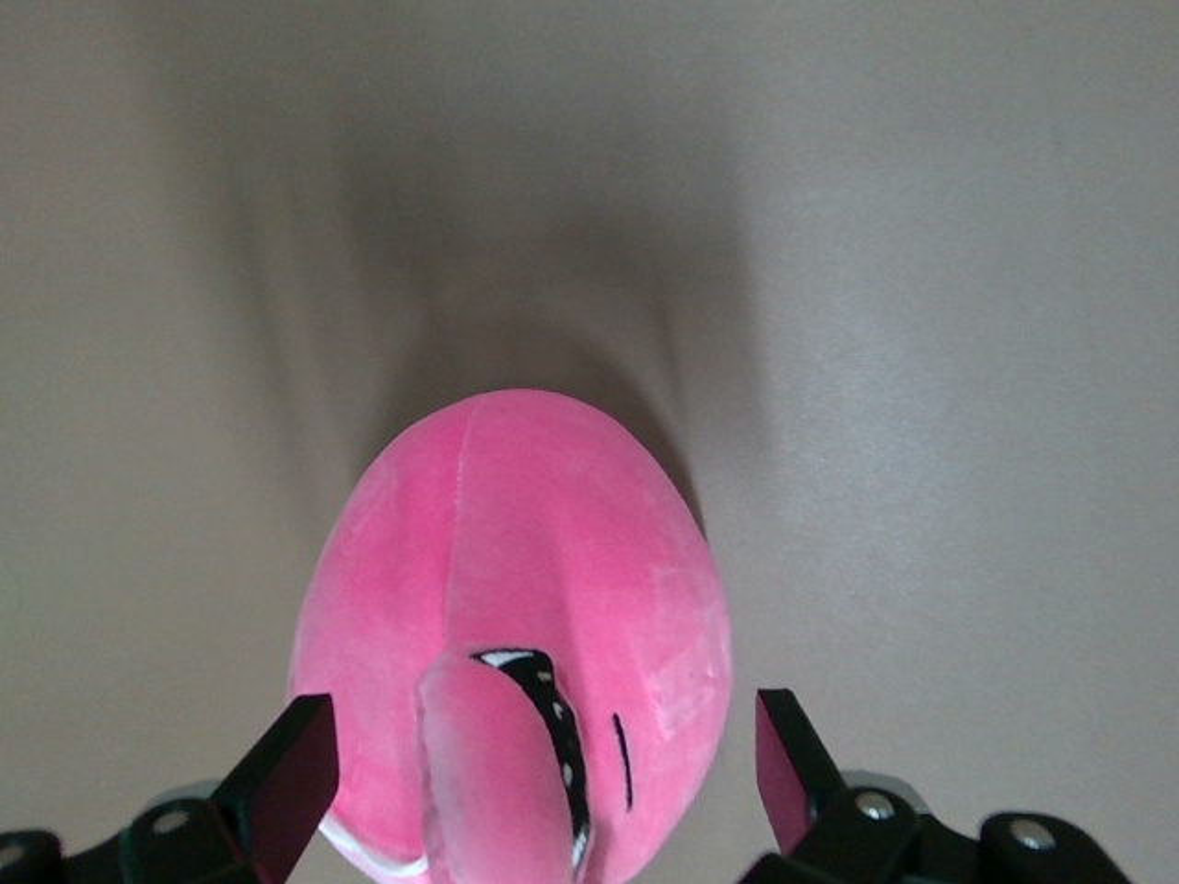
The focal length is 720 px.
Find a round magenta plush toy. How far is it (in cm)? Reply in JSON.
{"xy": [513, 636], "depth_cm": 17.4}
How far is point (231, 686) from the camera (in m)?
0.37
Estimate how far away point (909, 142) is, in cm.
26.1
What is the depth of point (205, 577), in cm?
35.8
